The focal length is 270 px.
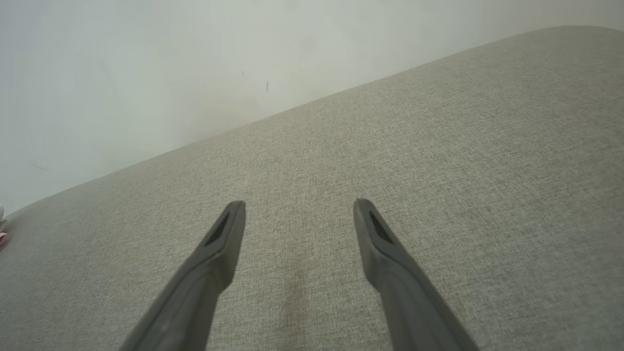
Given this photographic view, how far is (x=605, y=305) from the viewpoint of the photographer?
0.10 m

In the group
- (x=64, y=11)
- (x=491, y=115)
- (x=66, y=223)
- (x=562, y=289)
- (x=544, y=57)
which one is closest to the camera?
(x=562, y=289)

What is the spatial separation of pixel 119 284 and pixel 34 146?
0.59 meters

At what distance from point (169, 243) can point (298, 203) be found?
0.11 m

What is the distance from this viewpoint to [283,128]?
1.020ft

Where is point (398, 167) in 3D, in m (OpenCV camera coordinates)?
(0.061, -0.006, 0.193)

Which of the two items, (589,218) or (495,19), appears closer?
(589,218)

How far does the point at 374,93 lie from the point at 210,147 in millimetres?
207

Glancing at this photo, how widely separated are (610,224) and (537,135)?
74 millimetres

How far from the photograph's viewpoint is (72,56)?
1.492 feet

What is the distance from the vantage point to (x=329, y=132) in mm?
263

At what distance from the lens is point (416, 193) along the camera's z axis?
171 millimetres

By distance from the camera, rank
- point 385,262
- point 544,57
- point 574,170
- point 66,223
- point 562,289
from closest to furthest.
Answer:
point 385,262
point 562,289
point 574,170
point 544,57
point 66,223

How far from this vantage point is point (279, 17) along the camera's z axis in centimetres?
43.8

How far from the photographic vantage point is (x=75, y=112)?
0.51 metres

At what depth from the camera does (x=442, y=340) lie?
0.06m

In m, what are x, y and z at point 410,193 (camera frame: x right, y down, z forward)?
(0.062, 0.011, 0.172)

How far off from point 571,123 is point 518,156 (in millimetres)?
49

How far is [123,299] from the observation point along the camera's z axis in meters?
0.18

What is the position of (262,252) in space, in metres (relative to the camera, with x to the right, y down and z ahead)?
(-0.032, 0.049, 0.173)

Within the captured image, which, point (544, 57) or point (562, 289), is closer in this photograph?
point (562, 289)

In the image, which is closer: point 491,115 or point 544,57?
point 491,115

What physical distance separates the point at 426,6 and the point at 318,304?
1.594ft
